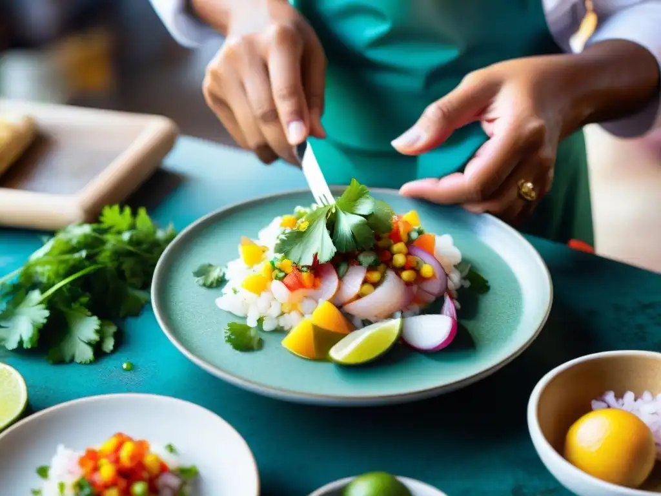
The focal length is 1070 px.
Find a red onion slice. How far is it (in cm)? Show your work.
Pixel: (381, 299)
Edge pixels: (352, 314), (406, 285)
Span in pixels = sqrt((406 - 352)^2 + (314 - 285)^2) = 61 px
Real span: about 4.2 cm
Depth = focal length * real span / span in pixels = 1070 * 4.2 / 61 = 73.7 cm
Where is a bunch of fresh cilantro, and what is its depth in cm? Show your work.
Pixel: (338, 227)
Edge pixels: (276, 252), (387, 204)
Span in pixels = sqrt((387 - 276)^2 + (252 - 204)^2) = 121 px
Real span: about 8.4 cm
Depth = focal length * real span / span in pixels = 1070 * 8.4 / 121 = 74.3 cm
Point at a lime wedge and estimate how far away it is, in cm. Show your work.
Pixel: (366, 343)
Edge pixels: (332, 360), (401, 326)
Span in pixels = sqrt((401 - 332)^2 + (360 - 326)^2) = 77 px
Real span: about 5.0 cm
Depth = focal length * real span / span in pixels = 1070 * 5.0 / 77 = 69.5 cm
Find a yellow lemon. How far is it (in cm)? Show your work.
Pixel: (612, 447)
Edge pixels: (568, 432), (654, 462)
Span in pixels = sqrt((654 - 568)^2 + (462 - 432)^2) = 91 px
Real span: about 5.2 cm
Depth = focal length * real span / span in pixels = 1070 * 5.2 / 91 = 61.1 cm
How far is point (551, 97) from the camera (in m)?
0.847
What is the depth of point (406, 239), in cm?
77.0
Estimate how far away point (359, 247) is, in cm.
73.7
